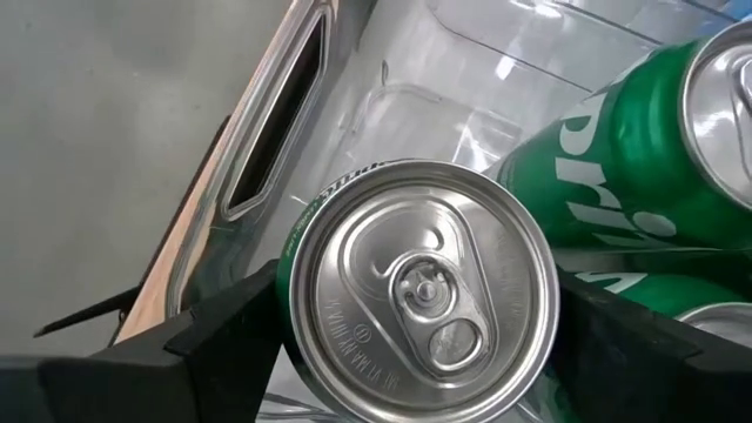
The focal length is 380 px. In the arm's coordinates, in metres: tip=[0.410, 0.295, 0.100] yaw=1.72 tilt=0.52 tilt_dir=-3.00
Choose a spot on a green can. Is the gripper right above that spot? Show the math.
Green can: pixel (420, 291)
Going straight down, the gripper lands at: (413, 281)
Error right in the image ~ -0.001 m
Error up in the image ~ -0.003 m
Image right, in the arm's axes = (cos(yaw), sin(yaw)) = (cos(1.72), sin(1.72)) = (-0.149, 0.989)
Image up, in the arm's axes = (-sin(yaw), cos(yaw)) = (-0.989, -0.149)
Move = error right * image right + error up * image up = -0.001 * (-0.149, 0.989) + (-0.003) * (-0.989, -0.149) = (0.003, -0.001) m
New position = tip + move = (0.410, 0.295) + (0.003, -0.001) = (0.413, 0.294) m
Distance to move = sqrt(0.003**2 + (-0.001)**2) = 0.003 m
Lined up (within 0.02 m)? 0.003 < 0.02, so yes
